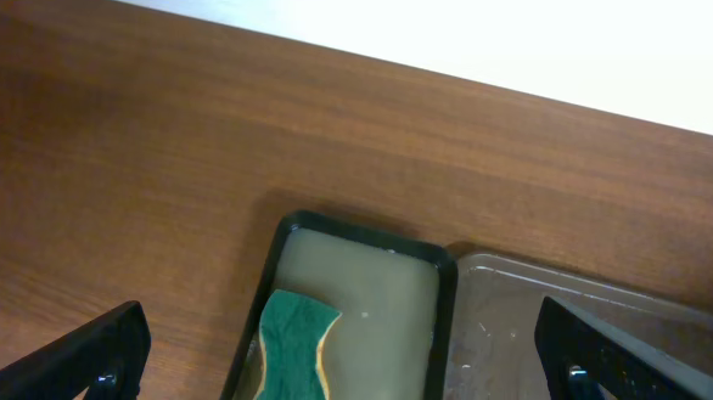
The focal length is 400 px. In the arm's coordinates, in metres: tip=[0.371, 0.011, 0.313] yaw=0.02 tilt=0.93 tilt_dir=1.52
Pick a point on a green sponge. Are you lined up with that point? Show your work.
Green sponge: pixel (297, 319)
Spot straight below the gripper: (313, 367)
Offset right in the image ≈ -0.016 m
Offset up in the image ≈ 0.041 m
Image right, in the arm's axes = (cos(yaw), sin(yaw)) = (cos(0.02), sin(0.02)) = (1.000, 0.020)
Image up, in the arm's axes = (-sin(yaw), cos(yaw)) = (-0.020, 1.000)
Move = offset right × image right + offset up × image up = -0.016 × (1.000, 0.020) + 0.041 × (-0.020, 1.000) = (-0.017, 0.041) m
New position = tip + move = (0.371, 0.011) + (-0.017, 0.041) = (0.354, 0.052) m
Distance to move = √((-0.017)² + 0.041²) = 0.044 m
Lined up (within 0.02 m)? 0.044 ≥ 0.02, so no
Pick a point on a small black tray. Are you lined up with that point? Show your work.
Small black tray: pixel (302, 219)
Spot straight below the gripper: (313, 367)
Offset right in the image ≈ -0.017 m
Offset up in the image ≈ 0.147 m
Image right, in the arm's axes = (cos(yaw), sin(yaw)) = (cos(0.02), sin(0.02)) = (1.000, 0.020)
Image up, in the arm's axes = (-sin(yaw), cos(yaw)) = (-0.020, 1.000)
Move = offset right × image right + offset up × image up = -0.017 × (1.000, 0.020) + 0.147 × (-0.020, 1.000) = (-0.020, 0.147) m
New position = tip + move = (0.371, 0.011) + (-0.020, 0.147) = (0.351, 0.158) m
Distance to move = √((-0.020)² + 0.147²) = 0.148 m
Lined up (within 0.02 m)? 0.148 ≥ 0.02, so no
